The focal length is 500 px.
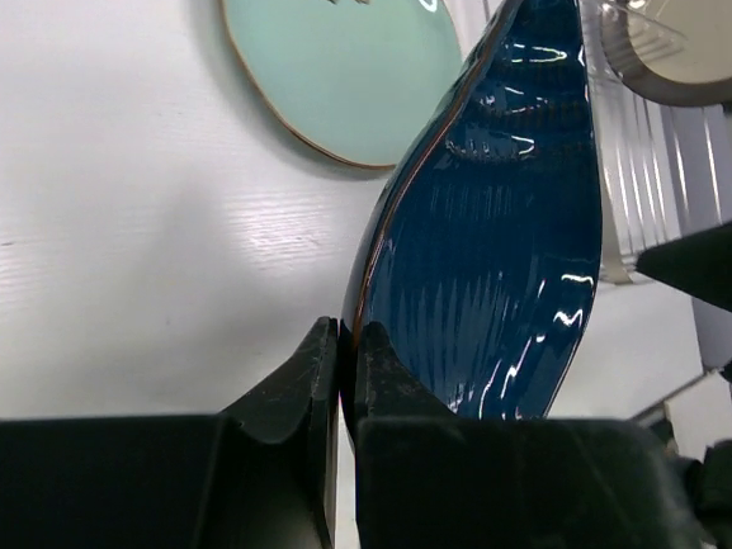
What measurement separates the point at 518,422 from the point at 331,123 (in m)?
0.33

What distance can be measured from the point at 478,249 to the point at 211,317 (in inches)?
6.74

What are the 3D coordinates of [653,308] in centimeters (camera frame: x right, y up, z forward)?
(35.1, -4.2, 59.5)

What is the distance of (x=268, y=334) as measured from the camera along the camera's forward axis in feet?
0.99

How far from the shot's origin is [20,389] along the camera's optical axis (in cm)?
22.6

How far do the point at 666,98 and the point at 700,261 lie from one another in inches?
13.08

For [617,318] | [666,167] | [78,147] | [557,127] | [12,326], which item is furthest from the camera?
[666,167]

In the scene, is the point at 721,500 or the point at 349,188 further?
the point at 721,500

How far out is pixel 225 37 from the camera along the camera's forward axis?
304mm

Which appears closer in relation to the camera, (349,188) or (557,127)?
(557,127)

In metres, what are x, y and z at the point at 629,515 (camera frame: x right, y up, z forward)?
(0.016, -0.015, 0.030)

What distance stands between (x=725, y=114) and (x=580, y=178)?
47.9cm

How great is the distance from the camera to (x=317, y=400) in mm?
89

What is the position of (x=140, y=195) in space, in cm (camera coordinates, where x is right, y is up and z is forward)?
(-12.1, 4.2, 26.6)

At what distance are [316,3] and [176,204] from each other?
180 millimetres

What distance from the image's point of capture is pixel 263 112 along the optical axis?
314 millimetres

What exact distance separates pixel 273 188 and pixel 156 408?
14.5 centimetres

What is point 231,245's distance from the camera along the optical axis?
0.961 feet

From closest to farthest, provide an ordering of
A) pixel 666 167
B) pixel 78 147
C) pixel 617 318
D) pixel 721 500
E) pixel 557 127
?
pixel 557 127
pixel 78 147
pixel 721 500
pixel 617 318
pixel 666 167

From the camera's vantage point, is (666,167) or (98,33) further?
(666,167)

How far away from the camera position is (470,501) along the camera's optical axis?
0.03m

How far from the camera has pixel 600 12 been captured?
0.55 meters

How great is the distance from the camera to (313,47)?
34.1 cm
